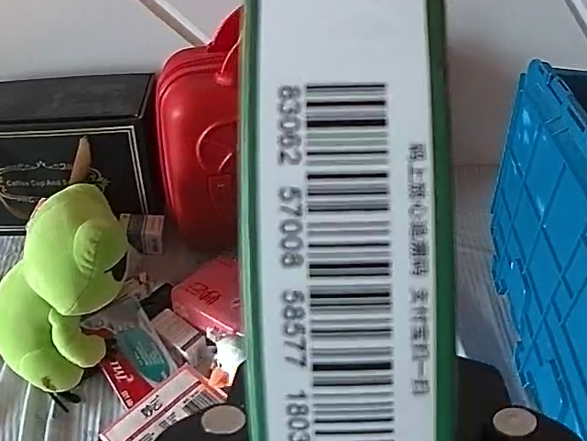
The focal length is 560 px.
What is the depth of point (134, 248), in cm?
65.4
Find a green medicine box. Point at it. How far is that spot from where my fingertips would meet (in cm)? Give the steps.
Where the fingertips would meet: pixel (362, 315), depth: about 13.1 cm
Green medicine box: pixel (347, 192), depth: about 6.6 cm
Ahead = object depth - fingertip depth = 6.6 - 13.1 = -6.5 cm
Right of the fingertips: about -0.2 cm
Down from the fingertips: about -3.2 cm
Distance = sqrt(ahead^2 + right^2 + down^2) = sqrt((-6.5)^2 + (-0.2)^2 + (-3.2)^2) = 7.2 cm
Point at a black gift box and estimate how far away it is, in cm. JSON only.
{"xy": [49, 151], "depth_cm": 60.6}
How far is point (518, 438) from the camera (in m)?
0.077
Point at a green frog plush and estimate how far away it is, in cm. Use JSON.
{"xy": [63, 293], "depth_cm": 45.0}
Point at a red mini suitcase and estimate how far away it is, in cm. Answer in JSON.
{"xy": [205, 147], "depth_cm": 58.3}
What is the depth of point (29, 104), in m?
0.610
